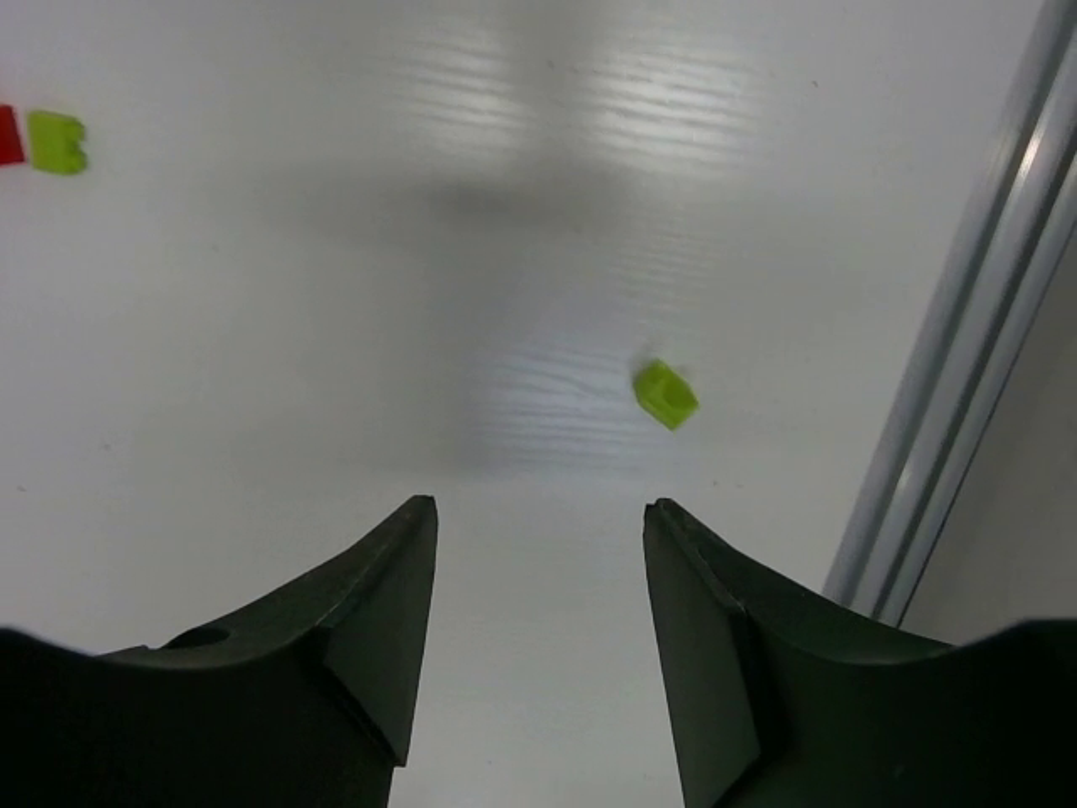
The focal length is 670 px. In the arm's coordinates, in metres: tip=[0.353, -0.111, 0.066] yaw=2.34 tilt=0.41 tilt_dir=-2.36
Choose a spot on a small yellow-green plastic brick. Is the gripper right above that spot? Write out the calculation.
Small yellow-green plastic brick: at (663, 394)
Going straight down, the gripper lands at: (542, 370)
Offset right in the image ≈ 0.039 m
Offset up in the image ≈ -0.003 m
Image right, in the arm's axes = (cos(yaw), sin(yaw)) = (cos(2.34), sin(2.34)) = (-0.696, 0.718)
Image up, in the arm's axes = (-sin(yaw), cos(yaw)) = (-0.718, -0.696)
Move = offset right × image right + offset up × image up = 0.039 × (-0.696, 0.718) + (-0.003) × (-0.718, -0.696) = (-0.025, 0.030) m
Target = tip + move = (0.353, -0.111) + (-0.025, 0.030) = (0.328, -0.081) m
Length of the move = √((-0.025)² + 0.030²) = 0.039 m
Lined up (within 0.02 m)? 0.039 ≥ 0.02, so no
